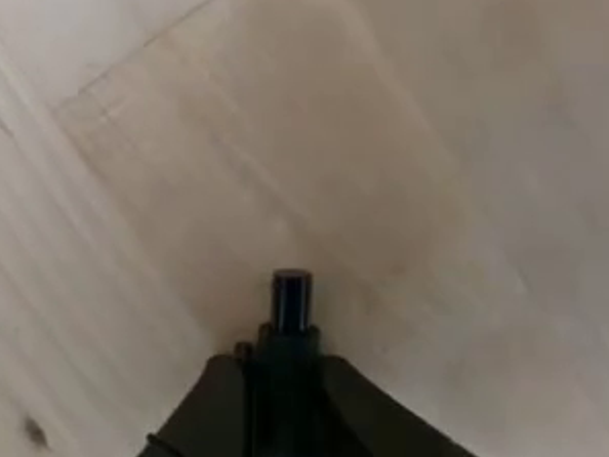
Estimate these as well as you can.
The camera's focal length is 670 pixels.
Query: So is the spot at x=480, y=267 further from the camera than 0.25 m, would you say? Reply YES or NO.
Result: NO
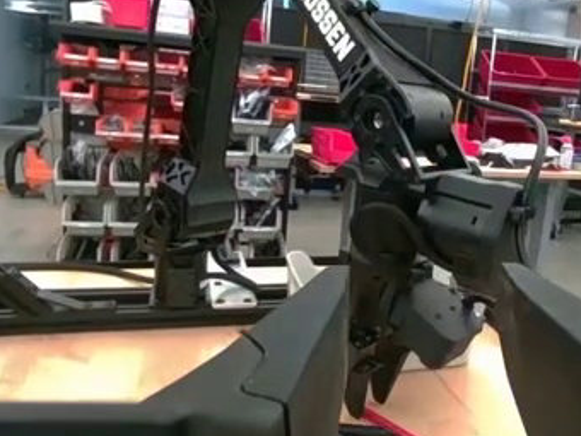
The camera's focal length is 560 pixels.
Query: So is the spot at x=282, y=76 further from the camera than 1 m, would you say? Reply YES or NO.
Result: YES
